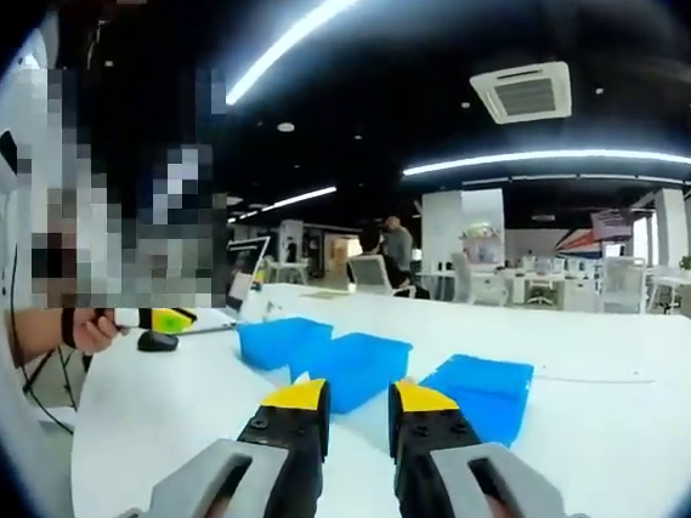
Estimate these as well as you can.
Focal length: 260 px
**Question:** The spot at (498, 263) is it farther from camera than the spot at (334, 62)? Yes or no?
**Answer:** yes

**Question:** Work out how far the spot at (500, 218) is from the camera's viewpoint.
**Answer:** approximately 3.44 m

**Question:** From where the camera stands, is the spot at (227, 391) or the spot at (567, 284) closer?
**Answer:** the spot at (227, 391)

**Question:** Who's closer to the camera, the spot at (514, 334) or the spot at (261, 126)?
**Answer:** the spot at (514, 334)

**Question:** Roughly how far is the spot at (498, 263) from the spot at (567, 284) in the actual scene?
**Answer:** approximately 1.40 m

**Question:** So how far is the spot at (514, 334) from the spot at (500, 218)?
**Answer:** approximately 3.62 m

